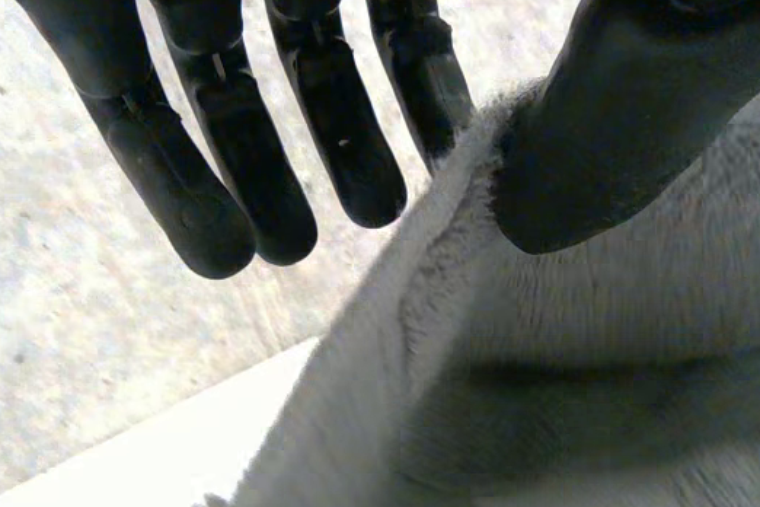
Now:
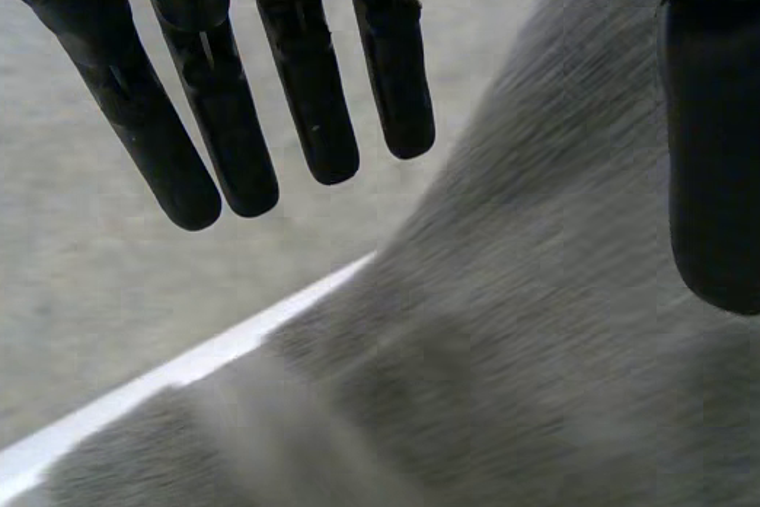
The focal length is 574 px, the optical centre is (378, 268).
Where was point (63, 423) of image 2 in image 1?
[35, 487]
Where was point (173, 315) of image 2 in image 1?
[167, 365]
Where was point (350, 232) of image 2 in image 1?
[358, 281]
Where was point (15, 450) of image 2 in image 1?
out of view
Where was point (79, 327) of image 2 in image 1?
[61, 376]
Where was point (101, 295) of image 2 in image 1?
[88, 341]
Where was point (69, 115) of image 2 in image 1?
[67, 142]
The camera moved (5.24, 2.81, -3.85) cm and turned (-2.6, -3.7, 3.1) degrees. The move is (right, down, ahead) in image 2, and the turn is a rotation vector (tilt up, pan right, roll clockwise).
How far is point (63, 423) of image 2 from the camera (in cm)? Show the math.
In image 1: (35, 487)
Lens distortion: small
Without the rotation = (35, 487) rotated by (2.6, 3.7, -3.1) degrees = (99, 467)
Shift in y = 467 − 423 = 44 px
Pixels from centre = 467 − 268 = 199 px
Depth = (focal length × move down − pixels from centre × move ahead) / shift = (574 × 2.81 − 199 × (-3.85)) / 44 = (1612.94 − (-766.15)) / 44 = 2379.09 / 44 = 54.1 cm
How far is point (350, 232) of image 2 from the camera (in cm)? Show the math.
In image 1: (358, 281)
Lens distortion: small
Without the rotation = (358, 281) rotated by (2.6, 3.7, -3.1) degrees = (395, 255)
Shift in x = 395 − 350 = 45 px
Pixels from centre = 395 − 378 = 17 px
Depth = (focal length × move right − pixels from centre × move ahead) / shift = (574 × 5.24 − 17 × (-3.85)) / 45 = (3007.76 − (-65.45)) / 45 = 3073.21 / 45 = 68.3 cm
